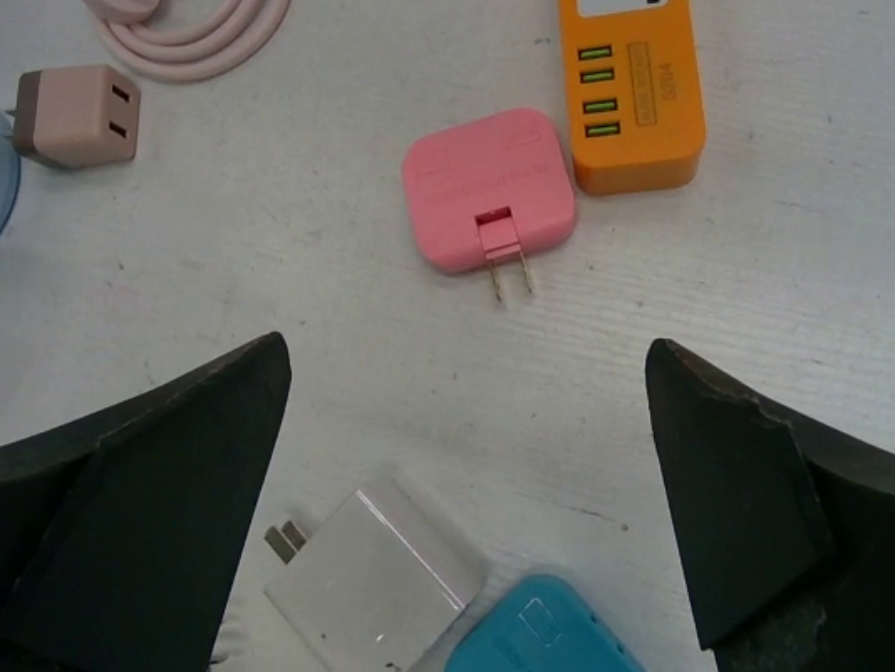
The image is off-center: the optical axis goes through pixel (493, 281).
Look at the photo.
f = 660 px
**Tell me the coordinates of the plug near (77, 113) in the camera's frame of reference, where the axes are x right, y up, z backward, in cm.**
[-18.6, 7.5, -29.1]

